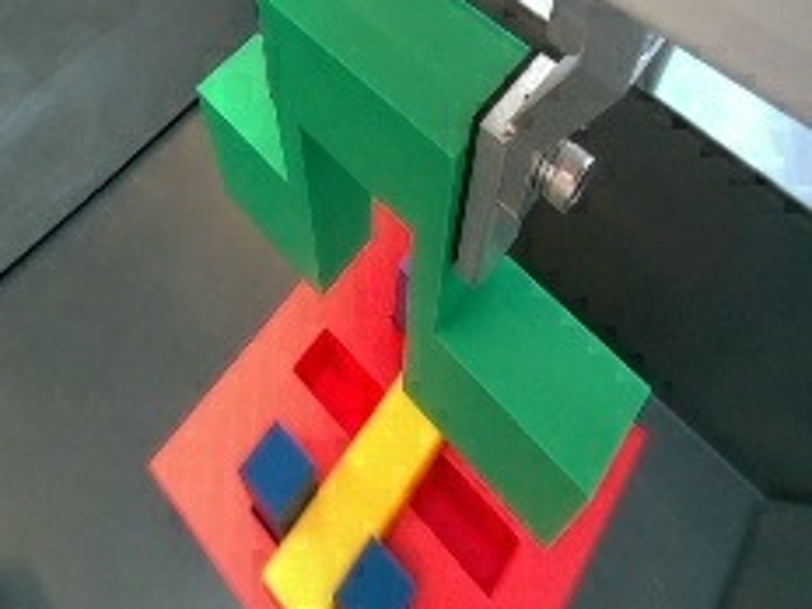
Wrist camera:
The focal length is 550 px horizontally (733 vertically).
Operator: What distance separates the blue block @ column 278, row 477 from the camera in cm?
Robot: Depth: 29.0cm.
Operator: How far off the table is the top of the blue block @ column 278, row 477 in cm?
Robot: It reaches 10.9cm.
